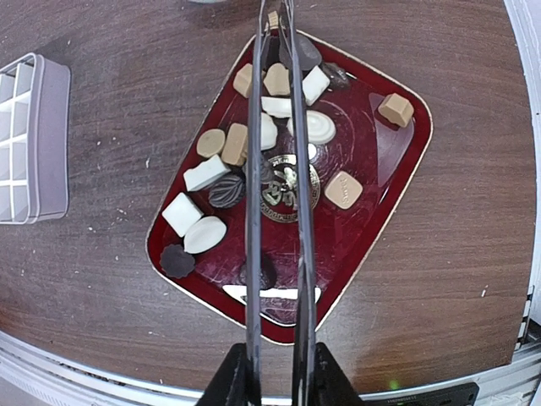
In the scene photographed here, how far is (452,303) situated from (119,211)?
33.9 cm

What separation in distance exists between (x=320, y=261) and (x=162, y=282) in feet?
0.50

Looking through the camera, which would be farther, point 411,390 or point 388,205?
point 411,390

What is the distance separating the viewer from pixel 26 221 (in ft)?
0.70

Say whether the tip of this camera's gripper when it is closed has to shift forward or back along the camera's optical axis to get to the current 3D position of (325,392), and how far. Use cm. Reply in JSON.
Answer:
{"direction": "back", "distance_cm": 3.0}

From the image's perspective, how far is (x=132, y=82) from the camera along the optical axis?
0.24 meters

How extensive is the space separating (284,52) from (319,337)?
248 mm

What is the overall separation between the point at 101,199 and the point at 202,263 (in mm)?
127

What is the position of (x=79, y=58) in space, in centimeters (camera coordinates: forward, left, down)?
(25.1, 22.5, -16.4)

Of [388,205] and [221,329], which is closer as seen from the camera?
[388,205]

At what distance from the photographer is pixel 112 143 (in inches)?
9.92

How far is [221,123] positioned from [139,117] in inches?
3.48

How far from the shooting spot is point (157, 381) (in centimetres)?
26.9

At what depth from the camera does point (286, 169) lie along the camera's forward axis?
23.2cm

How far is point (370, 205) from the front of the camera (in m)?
0.23

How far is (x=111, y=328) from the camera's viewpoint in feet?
0.89

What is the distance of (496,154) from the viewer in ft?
0.70

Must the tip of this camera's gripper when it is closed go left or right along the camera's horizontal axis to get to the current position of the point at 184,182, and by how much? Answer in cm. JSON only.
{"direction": "left", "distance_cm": 7.7}

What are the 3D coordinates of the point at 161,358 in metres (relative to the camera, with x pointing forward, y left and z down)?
(0.265, 0.124, 0.172)

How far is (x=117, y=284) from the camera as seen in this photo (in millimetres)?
263

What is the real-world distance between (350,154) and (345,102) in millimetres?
44

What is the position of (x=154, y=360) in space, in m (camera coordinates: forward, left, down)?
(0.267, 0.134, 0.178)

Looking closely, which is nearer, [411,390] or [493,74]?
[493,74]

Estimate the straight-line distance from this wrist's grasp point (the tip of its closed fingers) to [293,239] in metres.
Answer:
0.15

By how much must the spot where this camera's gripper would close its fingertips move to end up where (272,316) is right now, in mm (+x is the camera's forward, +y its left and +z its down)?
(153, 4, 50)
